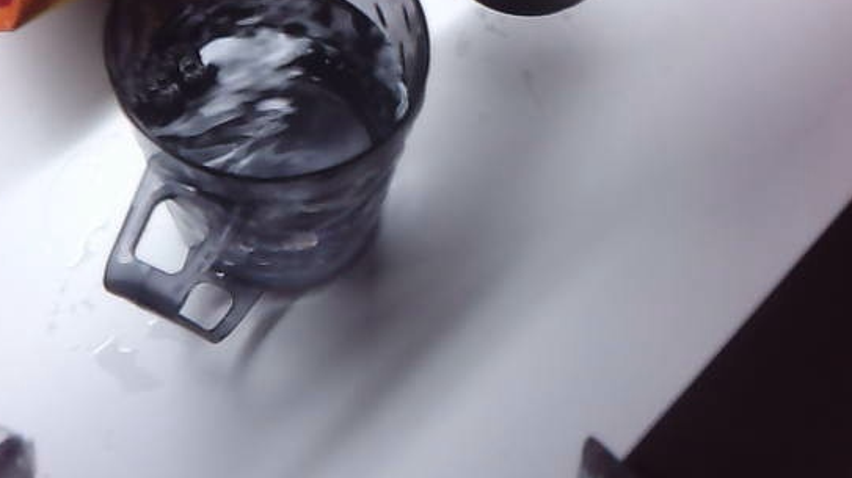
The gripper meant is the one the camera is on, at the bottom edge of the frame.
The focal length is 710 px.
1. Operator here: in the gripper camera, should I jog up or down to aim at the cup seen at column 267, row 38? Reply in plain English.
Needs to go up.
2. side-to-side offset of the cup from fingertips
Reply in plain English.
Maybe 2.0 centimeters to the left.
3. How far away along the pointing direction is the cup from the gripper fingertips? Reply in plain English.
Around 13.2 centimeters forward.
